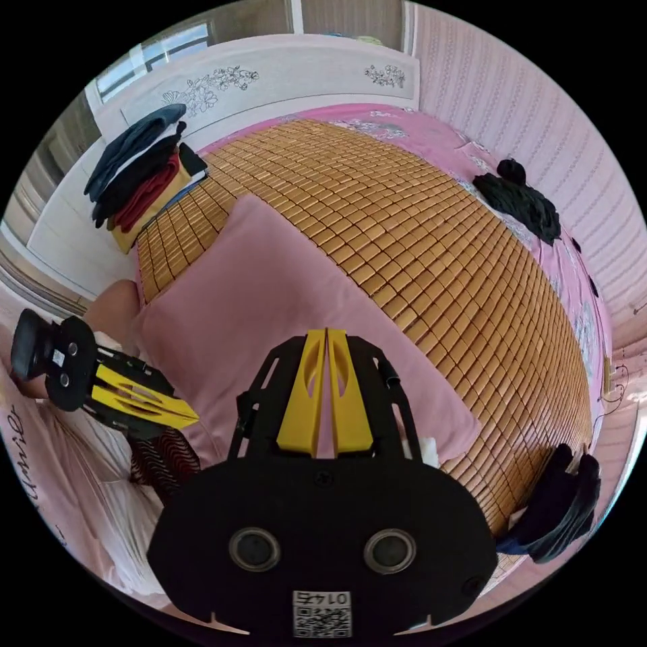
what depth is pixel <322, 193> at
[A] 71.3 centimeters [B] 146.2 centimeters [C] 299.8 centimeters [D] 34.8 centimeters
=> D
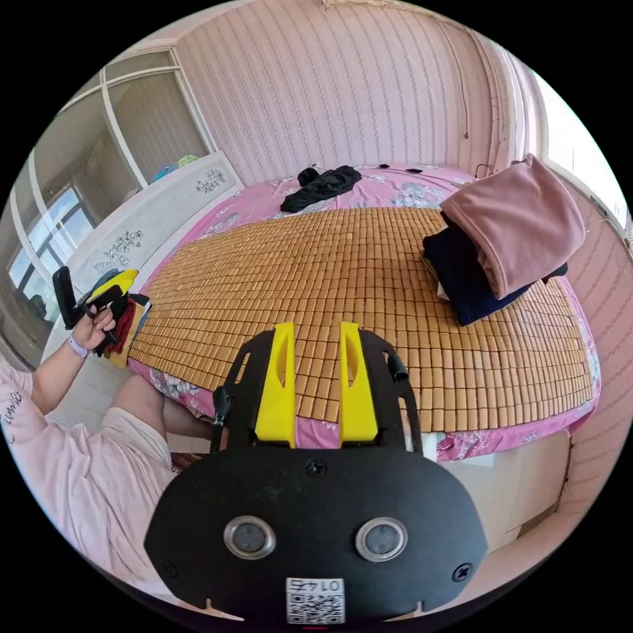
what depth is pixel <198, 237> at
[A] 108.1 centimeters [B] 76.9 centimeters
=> A
